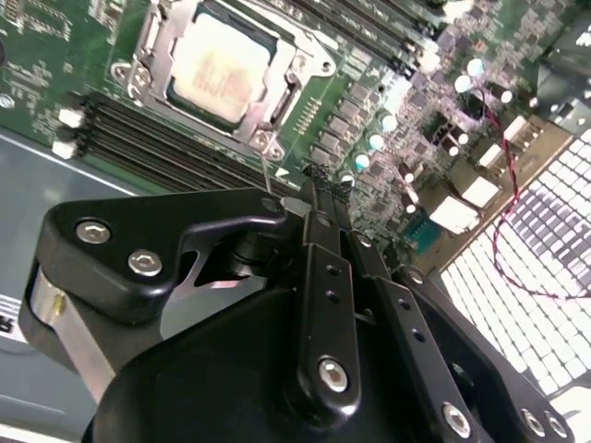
> Distance of point column 168, row 421 from the lens?
About 0.051m.
> please estimate depth for point column 27, row 146
About 0.210m.
> How far does point column 331, row 307 lie from the point of view of this shot?
About 0.078m.
> Determine whether point column 88, row 36 or point column 135, row 232 is closer to the camera.
Point column 135, row 232.
